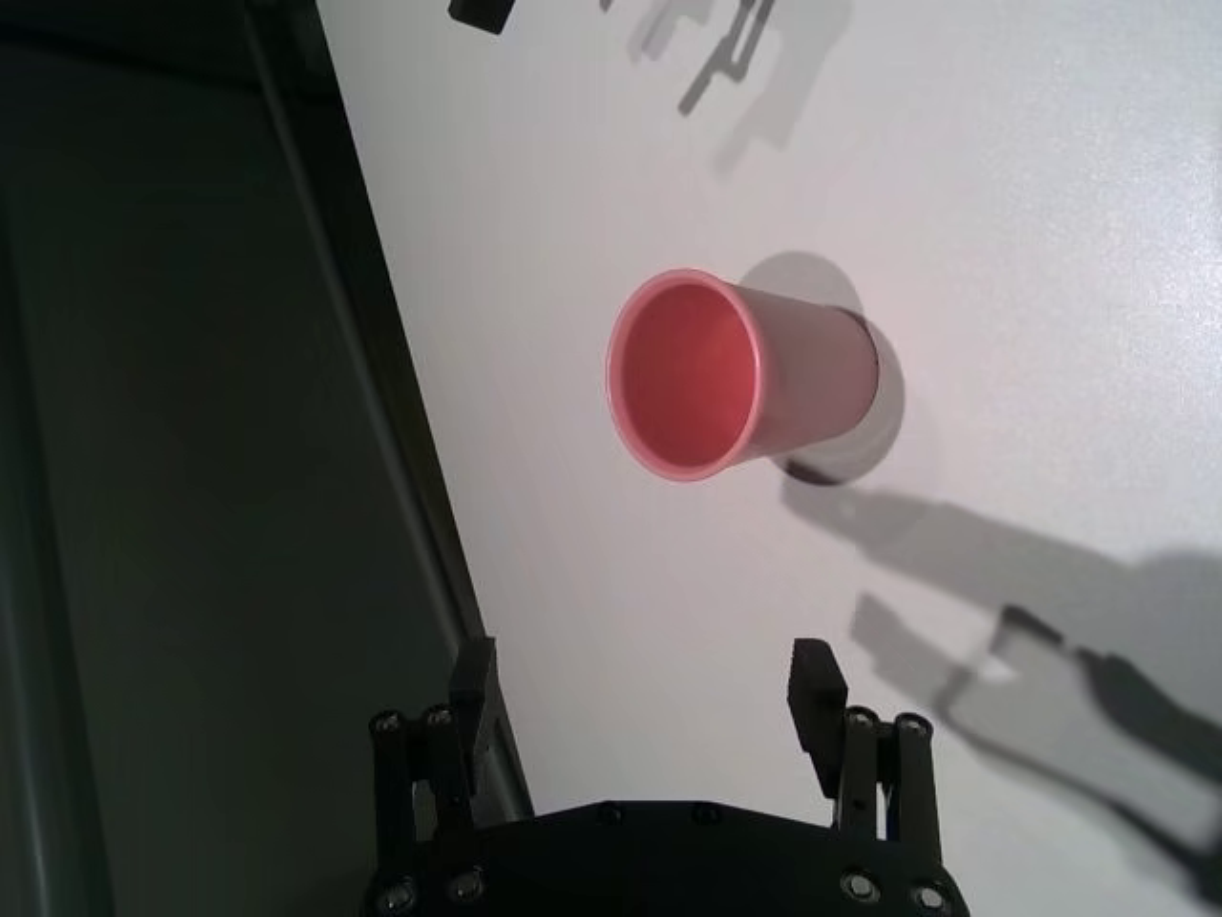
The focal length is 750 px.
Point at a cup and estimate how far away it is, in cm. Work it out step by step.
Position in the image: (728, 373)
Edges: (608, 354), (857, 422)
Apparent size = √((857 - 608)² + (422 - 354)²) = 258 px
Real size ≈ 9.4 cm
Depth = focal length · real size / apparent size = 750 · 9.4 / 258 = 27.3 cm
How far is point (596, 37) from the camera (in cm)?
37.3
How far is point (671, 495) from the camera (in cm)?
35.9
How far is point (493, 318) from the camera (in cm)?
46.3
